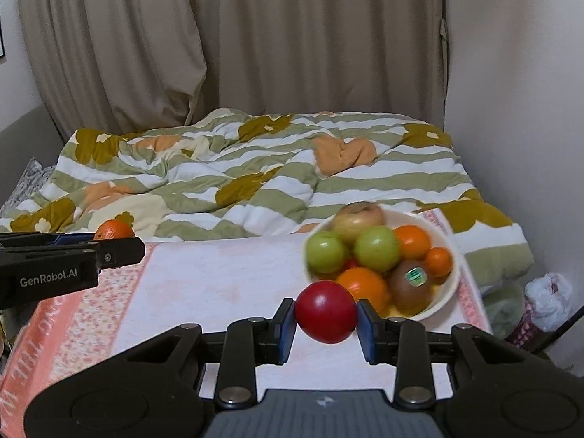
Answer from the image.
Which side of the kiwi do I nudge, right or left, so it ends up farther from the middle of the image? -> Left
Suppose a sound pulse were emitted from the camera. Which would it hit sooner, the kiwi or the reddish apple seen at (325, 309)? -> The reddish apple
